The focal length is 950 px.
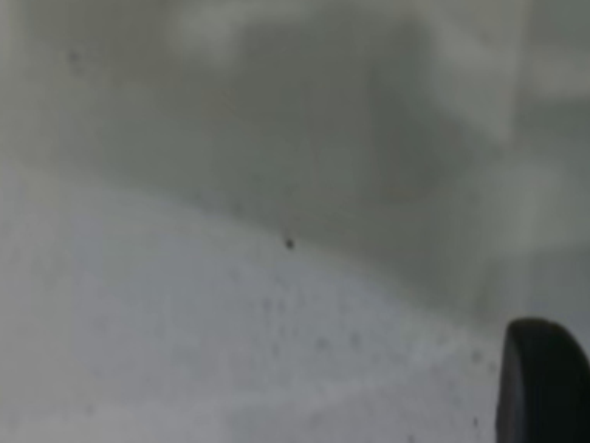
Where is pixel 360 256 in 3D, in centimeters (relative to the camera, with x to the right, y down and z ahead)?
(0.9, 0.5, 13.3)

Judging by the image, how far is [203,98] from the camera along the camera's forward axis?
0.119 metres

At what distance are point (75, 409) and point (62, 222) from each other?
0.090ft

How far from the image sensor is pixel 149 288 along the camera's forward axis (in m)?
0.127

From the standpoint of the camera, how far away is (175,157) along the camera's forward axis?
121 millimetres

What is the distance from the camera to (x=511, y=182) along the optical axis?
0.439 ft

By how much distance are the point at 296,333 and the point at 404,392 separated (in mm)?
20

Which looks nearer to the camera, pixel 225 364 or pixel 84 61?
pixel 84 61

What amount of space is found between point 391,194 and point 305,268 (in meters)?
0.016

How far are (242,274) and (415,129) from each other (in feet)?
0.101

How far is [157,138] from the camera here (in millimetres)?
120

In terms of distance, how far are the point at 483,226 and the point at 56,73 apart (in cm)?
6.2

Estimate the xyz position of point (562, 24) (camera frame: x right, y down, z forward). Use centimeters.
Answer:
(3.6, -2.7, 12.7)

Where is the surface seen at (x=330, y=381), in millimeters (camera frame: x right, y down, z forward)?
(5, 23, 139)

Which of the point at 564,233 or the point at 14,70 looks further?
the point at 564,233

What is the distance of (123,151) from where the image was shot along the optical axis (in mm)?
119

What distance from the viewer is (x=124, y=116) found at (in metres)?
0.118

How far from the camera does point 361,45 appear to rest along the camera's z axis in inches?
4.77

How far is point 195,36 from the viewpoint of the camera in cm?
11.6

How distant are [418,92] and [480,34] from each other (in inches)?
0.44
